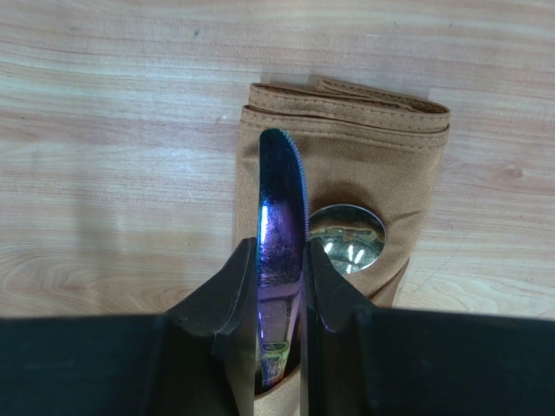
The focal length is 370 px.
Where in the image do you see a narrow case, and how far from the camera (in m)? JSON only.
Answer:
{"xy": [347, 160], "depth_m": 0.177}

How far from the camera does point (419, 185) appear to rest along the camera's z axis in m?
0.180

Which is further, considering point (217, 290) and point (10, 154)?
point (10, 154)

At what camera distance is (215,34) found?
161mm

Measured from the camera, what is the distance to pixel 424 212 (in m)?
0.189

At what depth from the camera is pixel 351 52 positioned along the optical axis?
0.163 m

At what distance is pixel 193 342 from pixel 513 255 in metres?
0.210

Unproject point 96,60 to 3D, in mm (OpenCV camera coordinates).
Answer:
(-81, -66, 166)

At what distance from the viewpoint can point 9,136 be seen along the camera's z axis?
18.0 cm

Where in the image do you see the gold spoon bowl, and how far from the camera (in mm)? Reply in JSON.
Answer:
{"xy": [350, 238], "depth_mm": 186}

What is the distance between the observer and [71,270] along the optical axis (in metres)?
0.210

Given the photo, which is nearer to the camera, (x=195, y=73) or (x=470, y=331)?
(x=470, y=331)

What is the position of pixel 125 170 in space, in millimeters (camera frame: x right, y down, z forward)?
(-76, -19, 186)

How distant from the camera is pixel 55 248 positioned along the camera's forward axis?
204 millimetres

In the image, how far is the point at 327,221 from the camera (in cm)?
18.4

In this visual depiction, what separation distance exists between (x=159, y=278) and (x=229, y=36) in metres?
0.133

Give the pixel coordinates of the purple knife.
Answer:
(282, 196)

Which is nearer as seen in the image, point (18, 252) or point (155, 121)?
point (155, 121)

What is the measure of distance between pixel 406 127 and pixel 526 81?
0.058 meters
